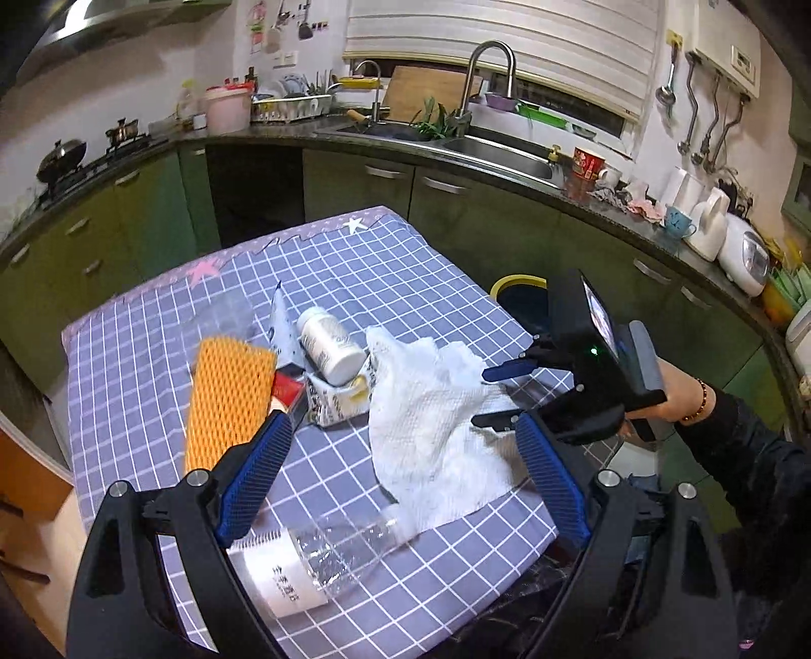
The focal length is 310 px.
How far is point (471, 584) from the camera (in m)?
0.187
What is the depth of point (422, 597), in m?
0.178
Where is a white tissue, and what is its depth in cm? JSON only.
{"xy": [443, 468], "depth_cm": 26.3}
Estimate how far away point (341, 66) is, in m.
1.113
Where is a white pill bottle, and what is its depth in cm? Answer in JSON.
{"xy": [339, 358], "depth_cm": 28.2}
